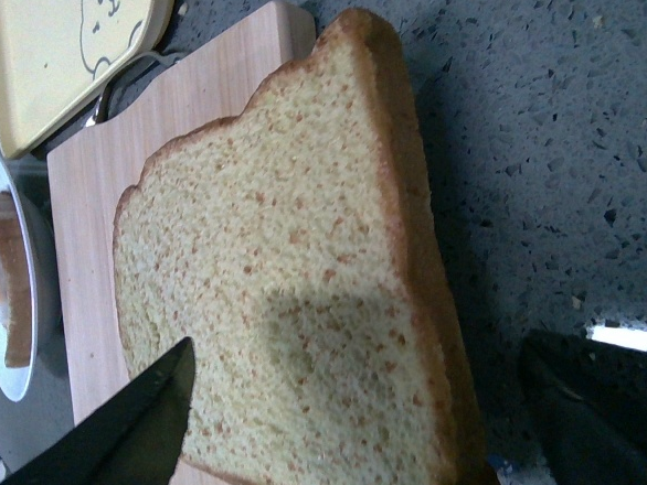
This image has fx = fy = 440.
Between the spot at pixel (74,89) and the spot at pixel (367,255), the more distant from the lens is the spot at pixel (74,89).
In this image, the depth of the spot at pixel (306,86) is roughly 0.10 meters.
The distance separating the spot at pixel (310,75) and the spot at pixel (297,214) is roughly 0.03 meters.
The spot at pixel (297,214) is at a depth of 0.10 meters.
